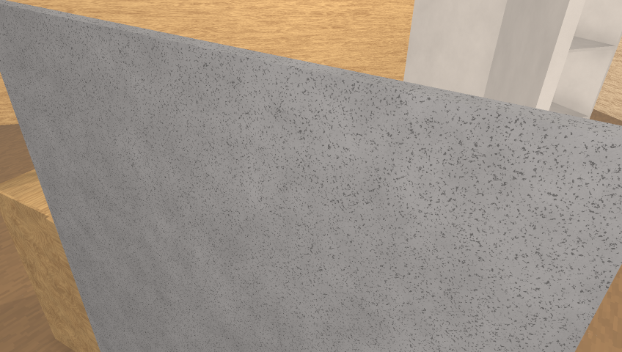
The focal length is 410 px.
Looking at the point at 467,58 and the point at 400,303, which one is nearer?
the point at 400,303

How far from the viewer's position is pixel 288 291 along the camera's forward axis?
429mm

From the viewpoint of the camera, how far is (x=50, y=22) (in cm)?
48.1

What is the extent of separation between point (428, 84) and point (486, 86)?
183mm

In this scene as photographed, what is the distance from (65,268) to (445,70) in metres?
1.26

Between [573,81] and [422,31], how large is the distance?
1.118 feet

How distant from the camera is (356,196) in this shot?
0.32 meters

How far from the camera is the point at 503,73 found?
615 mm

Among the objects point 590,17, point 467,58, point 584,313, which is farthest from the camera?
point 590,17

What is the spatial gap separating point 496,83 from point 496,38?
0.10m

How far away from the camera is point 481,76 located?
2.439 feet

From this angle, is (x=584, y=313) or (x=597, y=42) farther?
(x=597, y=42)

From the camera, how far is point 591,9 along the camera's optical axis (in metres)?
0.82

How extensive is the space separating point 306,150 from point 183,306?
1.241 ft

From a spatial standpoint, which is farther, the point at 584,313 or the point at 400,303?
the point at 400,303

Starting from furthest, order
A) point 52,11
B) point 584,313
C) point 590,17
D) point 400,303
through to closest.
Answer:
point 590,17 > point 52,11 > point 400,303 > point 584,313

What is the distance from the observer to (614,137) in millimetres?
211

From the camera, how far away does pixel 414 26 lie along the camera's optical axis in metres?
0.90

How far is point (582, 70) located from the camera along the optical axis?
2.808 ft

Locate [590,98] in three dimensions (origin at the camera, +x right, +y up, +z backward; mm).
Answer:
(579, 160, -850)

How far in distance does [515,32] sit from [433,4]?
292 millimetres

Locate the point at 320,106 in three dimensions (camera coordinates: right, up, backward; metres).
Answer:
(0.007, 0.052, -0.308)

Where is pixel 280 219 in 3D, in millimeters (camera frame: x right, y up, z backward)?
(-29, -41, -389)
